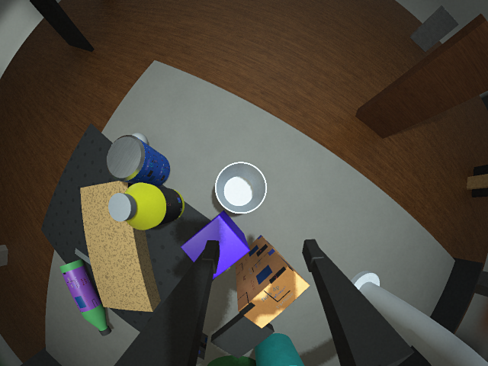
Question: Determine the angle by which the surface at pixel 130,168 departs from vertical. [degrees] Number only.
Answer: 89

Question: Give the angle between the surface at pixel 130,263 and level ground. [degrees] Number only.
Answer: 0

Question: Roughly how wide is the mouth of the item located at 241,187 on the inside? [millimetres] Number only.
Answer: 66

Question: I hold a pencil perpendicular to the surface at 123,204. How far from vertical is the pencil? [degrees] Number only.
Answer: 0

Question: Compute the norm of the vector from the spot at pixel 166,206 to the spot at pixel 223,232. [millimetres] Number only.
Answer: 87

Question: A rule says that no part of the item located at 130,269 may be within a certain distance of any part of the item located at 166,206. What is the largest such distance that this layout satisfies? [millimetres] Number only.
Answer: 27

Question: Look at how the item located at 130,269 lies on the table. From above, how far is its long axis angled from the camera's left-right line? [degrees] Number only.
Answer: 82

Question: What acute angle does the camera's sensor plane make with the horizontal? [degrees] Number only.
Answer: 6

